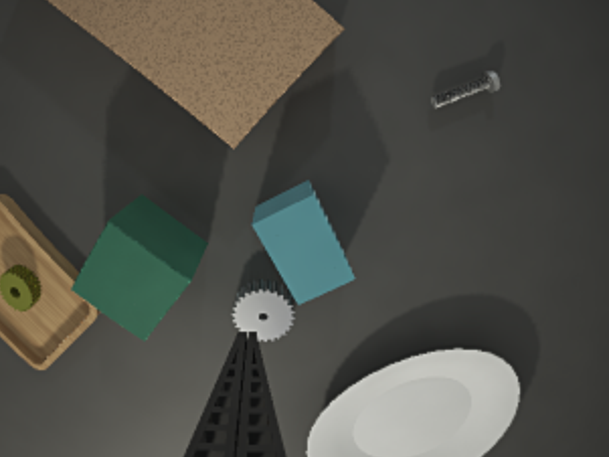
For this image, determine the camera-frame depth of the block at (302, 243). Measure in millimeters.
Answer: It's 227 millimeters away.
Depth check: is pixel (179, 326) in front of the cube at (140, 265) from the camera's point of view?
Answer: no
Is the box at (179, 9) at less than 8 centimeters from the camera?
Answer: no
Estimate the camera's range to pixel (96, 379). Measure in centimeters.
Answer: Around 30.4 centimeters.
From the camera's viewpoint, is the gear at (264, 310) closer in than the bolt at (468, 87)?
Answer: no
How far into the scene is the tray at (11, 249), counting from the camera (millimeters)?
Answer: Approximately 251 millimeters.
